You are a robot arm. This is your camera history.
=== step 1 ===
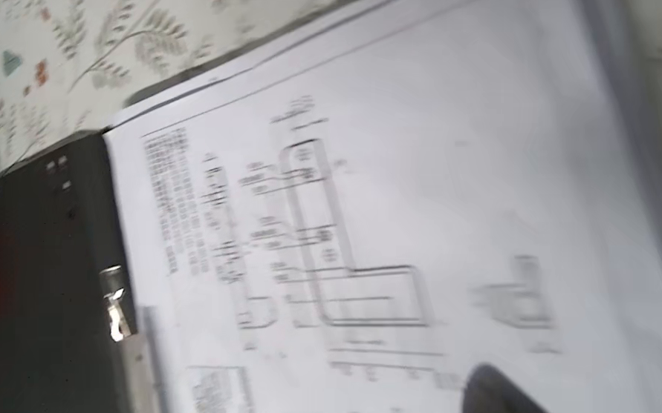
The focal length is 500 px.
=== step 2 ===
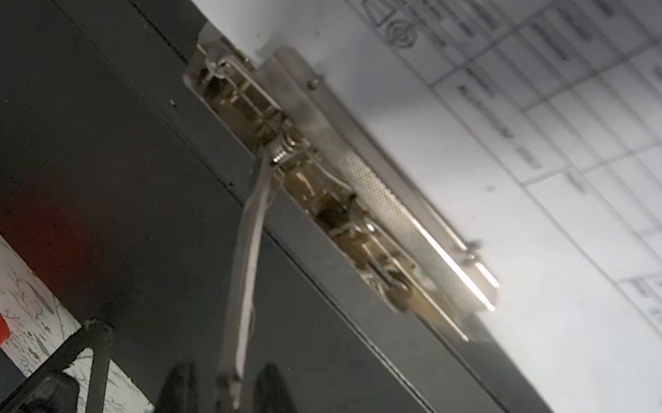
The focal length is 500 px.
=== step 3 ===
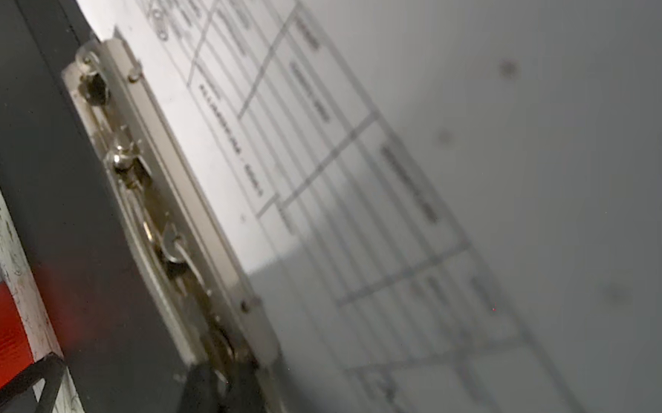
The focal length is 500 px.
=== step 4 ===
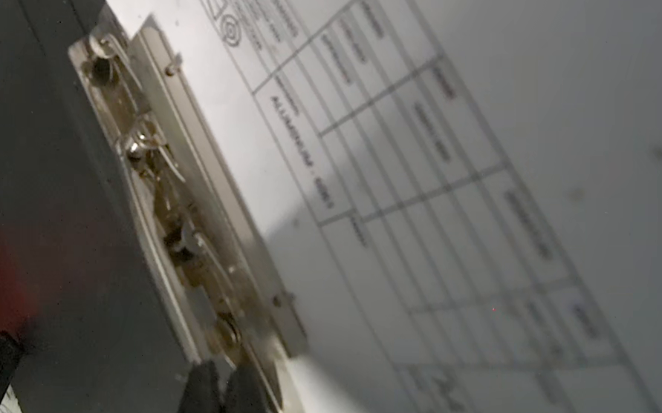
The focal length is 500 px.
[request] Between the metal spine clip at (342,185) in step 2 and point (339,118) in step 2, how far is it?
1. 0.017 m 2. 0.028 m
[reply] 1
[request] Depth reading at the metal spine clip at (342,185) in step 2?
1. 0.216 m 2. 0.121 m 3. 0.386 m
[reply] 2
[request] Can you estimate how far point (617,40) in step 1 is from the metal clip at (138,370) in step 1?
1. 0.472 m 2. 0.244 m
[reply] 2
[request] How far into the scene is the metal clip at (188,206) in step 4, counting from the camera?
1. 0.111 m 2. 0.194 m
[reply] 1
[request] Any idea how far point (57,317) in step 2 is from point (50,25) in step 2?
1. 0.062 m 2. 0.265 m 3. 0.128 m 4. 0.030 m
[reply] 2
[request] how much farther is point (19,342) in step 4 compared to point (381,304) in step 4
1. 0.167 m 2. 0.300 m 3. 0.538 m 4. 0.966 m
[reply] 1
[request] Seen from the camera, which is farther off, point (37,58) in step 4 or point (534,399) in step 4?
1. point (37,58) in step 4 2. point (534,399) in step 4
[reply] 1
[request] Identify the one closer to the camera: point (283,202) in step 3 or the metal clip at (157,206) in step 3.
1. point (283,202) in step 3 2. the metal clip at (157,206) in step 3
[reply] 1
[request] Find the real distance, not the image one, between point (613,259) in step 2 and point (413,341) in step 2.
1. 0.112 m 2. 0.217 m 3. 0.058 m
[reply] 3
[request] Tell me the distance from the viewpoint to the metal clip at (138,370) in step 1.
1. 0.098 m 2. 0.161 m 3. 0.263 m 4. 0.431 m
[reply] 3
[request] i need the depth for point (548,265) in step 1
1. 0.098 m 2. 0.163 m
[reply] 2
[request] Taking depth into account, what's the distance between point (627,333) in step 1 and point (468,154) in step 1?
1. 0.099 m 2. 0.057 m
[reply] 2
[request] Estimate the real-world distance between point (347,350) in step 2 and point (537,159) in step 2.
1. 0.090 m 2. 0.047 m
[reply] 1
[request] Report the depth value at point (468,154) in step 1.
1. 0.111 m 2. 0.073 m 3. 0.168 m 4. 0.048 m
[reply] 3
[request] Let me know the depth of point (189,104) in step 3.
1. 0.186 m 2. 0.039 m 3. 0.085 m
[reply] 3
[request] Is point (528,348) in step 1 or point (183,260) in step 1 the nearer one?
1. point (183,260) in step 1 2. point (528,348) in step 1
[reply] 2
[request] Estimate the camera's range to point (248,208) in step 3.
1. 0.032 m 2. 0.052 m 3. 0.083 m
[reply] 3
